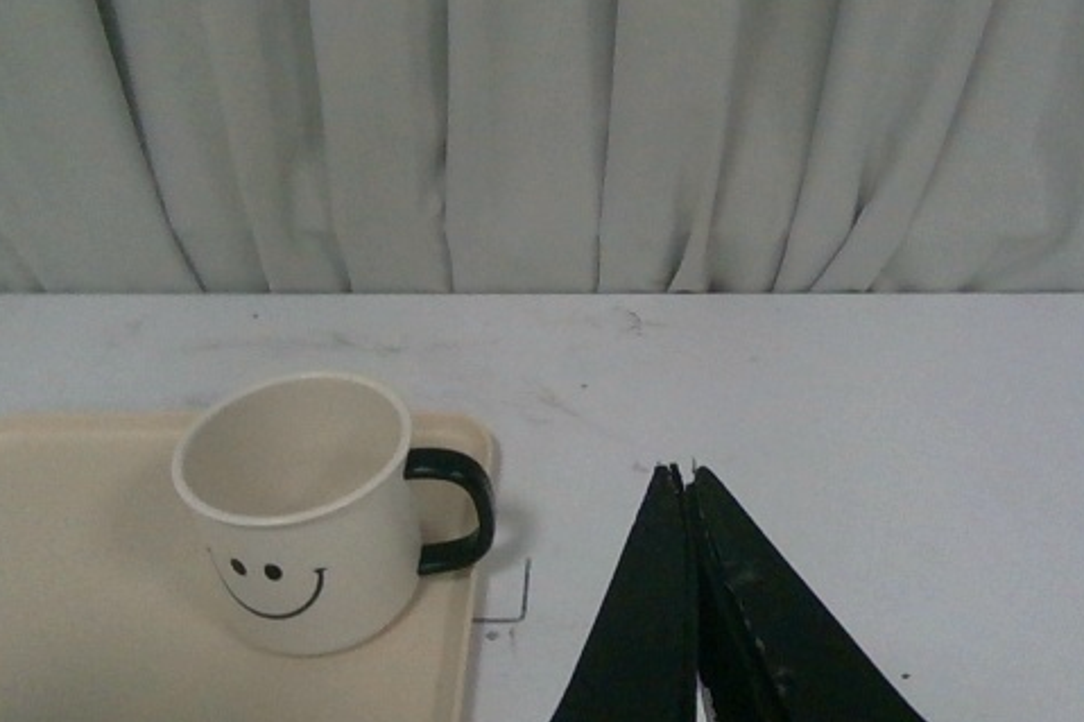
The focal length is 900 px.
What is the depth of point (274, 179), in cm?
56.7
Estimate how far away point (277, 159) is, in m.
0.558
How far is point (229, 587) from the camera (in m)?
0.360
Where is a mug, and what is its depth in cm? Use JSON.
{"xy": [293, 469], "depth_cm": 42.6}
